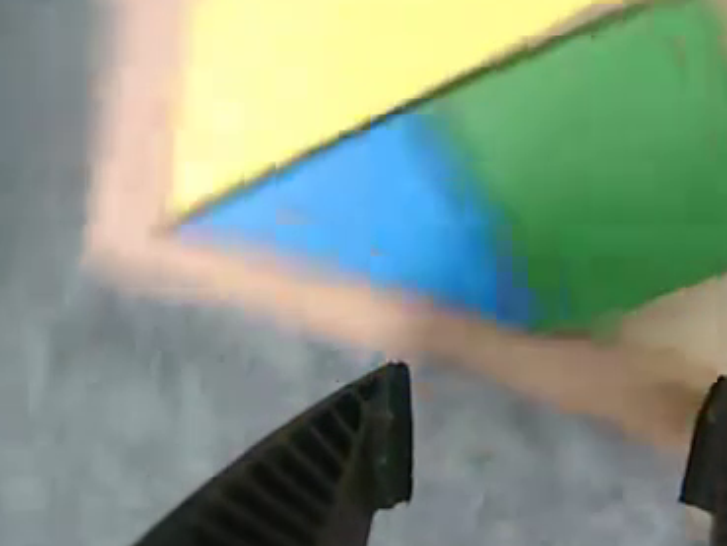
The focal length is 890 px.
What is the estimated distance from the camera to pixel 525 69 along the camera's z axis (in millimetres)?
107

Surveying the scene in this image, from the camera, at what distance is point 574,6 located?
0.340ft

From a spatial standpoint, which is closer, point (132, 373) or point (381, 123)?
point (381, 123)

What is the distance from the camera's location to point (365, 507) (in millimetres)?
111

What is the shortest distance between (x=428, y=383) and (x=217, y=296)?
0.111ft

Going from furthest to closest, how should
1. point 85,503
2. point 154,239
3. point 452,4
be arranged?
point 85,503 > point 154,239 > point 452,4

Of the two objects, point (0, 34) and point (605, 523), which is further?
point (605, 523)

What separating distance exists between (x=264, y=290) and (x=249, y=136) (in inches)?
0.88

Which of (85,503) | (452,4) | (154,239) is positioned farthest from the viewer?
(85,503)

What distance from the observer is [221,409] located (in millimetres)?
141

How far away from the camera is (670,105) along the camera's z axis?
0.106 metres

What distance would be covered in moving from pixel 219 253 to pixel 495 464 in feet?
0.180

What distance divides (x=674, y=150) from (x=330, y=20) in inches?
1.79

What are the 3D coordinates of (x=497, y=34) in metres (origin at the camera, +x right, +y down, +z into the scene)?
(0.016, -0.029, 0.106)

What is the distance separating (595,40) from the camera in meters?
0.104

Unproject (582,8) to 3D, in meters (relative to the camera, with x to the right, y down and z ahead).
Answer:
(0.026, -0.031, 0.103)

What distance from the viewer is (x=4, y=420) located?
147mm

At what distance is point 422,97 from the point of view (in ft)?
0.367

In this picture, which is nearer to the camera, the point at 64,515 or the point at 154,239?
the point at 154,239

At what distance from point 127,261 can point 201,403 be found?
2.5 centimetres

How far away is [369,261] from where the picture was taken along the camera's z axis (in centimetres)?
12.2

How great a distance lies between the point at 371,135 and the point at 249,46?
0.019 metres

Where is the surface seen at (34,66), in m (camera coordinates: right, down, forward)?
(-0.043, -0.027, 0.123)
